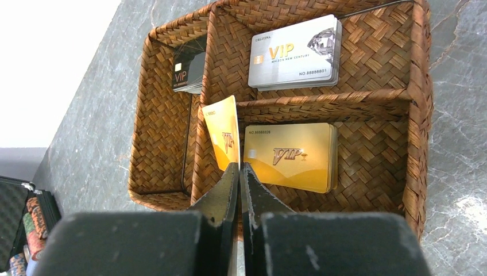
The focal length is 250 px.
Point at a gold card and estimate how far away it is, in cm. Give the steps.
Location: (289, 153)
Endpoints: (290, 124), (290, 187)
Size in pixels = 187 - 124 = 63 px
True size ≈ 5.4 cm
Distance from the camera = focal length * true size / size in pixels = 250 * 5.4 / 63 = 21.4 cm
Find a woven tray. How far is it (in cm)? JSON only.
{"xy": [384, 39], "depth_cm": 19.3}
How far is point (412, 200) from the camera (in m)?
0.11
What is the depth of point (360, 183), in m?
0.20
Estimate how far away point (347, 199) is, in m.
0.20
